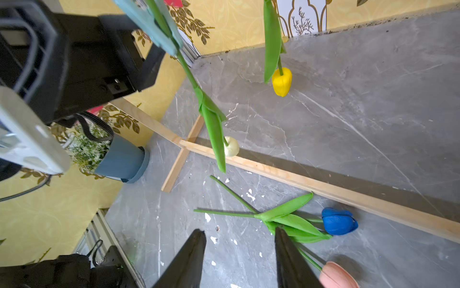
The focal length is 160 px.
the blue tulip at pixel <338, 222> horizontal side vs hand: Right.
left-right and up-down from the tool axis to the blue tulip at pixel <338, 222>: 14.0 cm right, 10.0 cm down.
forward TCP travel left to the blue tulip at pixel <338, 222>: 9.4 cm.
